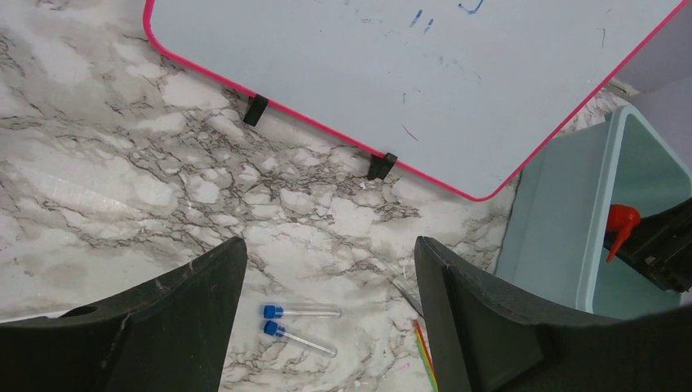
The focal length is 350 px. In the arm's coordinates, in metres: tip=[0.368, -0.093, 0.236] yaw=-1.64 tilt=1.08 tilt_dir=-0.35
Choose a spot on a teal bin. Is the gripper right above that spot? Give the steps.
Teal bin: at (609, 165)
Where the gripper would land: (233, 248)
Gap right in the image ≈ 0.392 m
Gap up in the image ≈ 0.095 m
Image right, in the arm's axes = (cos(yaw), sin(yaw)) = (cos(-1.64), sin(-1.64)) = (-0.069, -0.998)
Image up, in the arm's axes = (-sin(yaw), cos(yaw)) = (0.998, -0.069)
Move = gap right × image right + gap up × image up = 0.392 × (-0.069, -0.998) + 0.095 × (0.998, -0.069) = (0.068, -0.398) m
Goal = tip + move = (0.368, -0.093) + (0.068, -0.398) = (0.436, -0.491) m
Length of the move = √(0.068² + (-0.398)²) = 0.404 m
Lined up (within 0.02 m)? 0.404 ≥ 0.02, so no
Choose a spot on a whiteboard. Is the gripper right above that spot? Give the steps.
Whiteboard: at (445, 82)
Where the gripper would land: (233, 248)
Gap right in the image ≈ 0.176 m
Gap up in the image ≈ 0.164 m
Image right, in the arm's axes = (cos(yaw), sin(yaw)) = (cos(-1.64), sin(-1.64)) = (-0.069, -0.998)
Image up, in the arm's axes = (-sin(yaw), cos(yaw)) = (0.998, -0.069)
Move = gap right × image right + gap up × image up = 0.176 × (-0.069, -0.998) + 0.164 × (0.998, -0.069) = (0.152, -0.187) m
Goal = tip + move = (0.368, -0.093) + (0.152, -0.187) = (0.520, -0.280) m
Length of the move = √(0.152² + (-0.187)²) = 0.241 m
Lined up (within 0.02 m)? 0.241 ≥ 0.02, so no
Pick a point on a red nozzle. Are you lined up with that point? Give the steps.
Red nozzle: at (623, 216)
Where the gripper would land: (233, 248)
Gap right in the image ≈ 0.417 m
Gap up in the image ≈ 0.038 m
Image right, in the arm's axes = (cos(yaw), sin(yaw)) = (cos(-1.64), sin(-1.64)) = (-0.069, -0.998)
Image up, in the arm's axes = (-sin(yaw), cos(yaw)) = (0.998, -0.069)
Move = gap right × image right + gap up × image up = 0.417 × (-0.069, -0.998) + 0.038 × (0.998, -0.069) = (0.009, -0.419) m
Goal = tip + move = (0.368, -0.093) + (0.009, -0.419) = (0.377, -0.512) m
Length of the move = √(0.009² + (-0.419)²) = 0.419 m
Lined up (within 0.02 m)? 0.419 ≥ 0.02, so no
